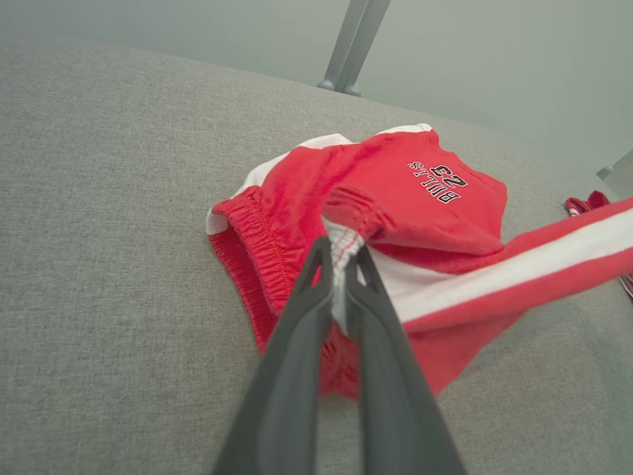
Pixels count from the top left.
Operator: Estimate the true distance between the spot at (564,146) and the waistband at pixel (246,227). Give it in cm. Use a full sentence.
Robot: The spot at (564,146) and the waistband at pixel (246,227) are 121.6 cm apart.
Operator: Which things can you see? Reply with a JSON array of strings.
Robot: ["red and white sportswear", "grey fabric surface", "gripper fingers", "grey metal bar", "red and white fabric at the right edge"]
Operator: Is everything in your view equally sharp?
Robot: No, the gripper in the foreground is blurry, while the red clothing behind it is clearer.
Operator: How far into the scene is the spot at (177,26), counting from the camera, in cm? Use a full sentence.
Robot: The distance from the camera to the spot at (177,26) is 54.9 cm.
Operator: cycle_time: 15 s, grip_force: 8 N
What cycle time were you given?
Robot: The cycle time I was given is 15 seconds.
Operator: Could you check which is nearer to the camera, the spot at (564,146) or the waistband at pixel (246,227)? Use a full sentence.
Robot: Of the spot at (564,146) and the waistband at pixel (246,227), nearest the camera position is the waistband at pixel (246,227).
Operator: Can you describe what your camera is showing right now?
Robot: My gripper is pinching part of a red and white piece of sportswear that lies on a grey fabric surface, with more red and white fabric at the right edge.
